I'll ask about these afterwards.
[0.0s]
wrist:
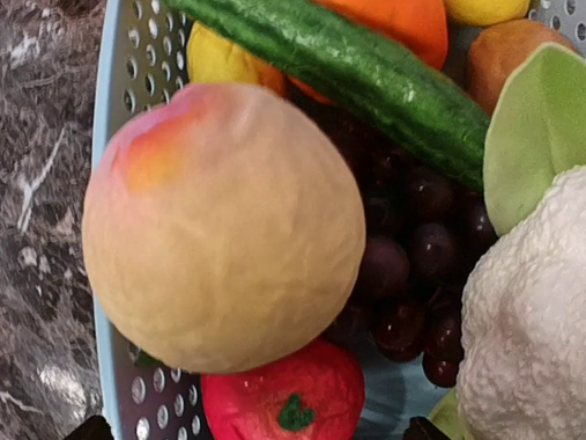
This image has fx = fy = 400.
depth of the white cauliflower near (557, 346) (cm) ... 7.2
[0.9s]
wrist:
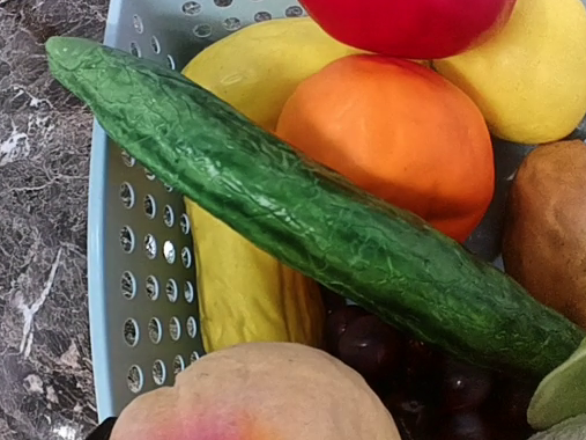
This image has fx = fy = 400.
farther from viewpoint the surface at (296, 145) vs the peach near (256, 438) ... surface at (296, 145)
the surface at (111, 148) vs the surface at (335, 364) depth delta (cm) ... 3.6
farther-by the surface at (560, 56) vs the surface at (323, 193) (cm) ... 2.2
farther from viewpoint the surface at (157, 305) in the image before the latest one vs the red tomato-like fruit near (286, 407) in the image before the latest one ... red tomato-like fruit near (286, 407) in the image before the latest one
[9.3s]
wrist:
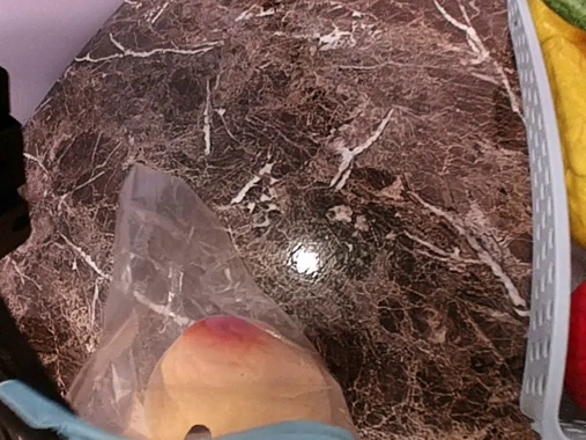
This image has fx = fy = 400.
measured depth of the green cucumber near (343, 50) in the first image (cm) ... 10.9
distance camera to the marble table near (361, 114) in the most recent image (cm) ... 26.7
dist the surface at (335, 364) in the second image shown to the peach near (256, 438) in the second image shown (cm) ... 2.5
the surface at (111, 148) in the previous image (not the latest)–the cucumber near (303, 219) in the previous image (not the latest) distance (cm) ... 6.8
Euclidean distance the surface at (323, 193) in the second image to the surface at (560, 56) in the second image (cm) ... 10.9
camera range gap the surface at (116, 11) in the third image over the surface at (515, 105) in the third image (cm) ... 27.5
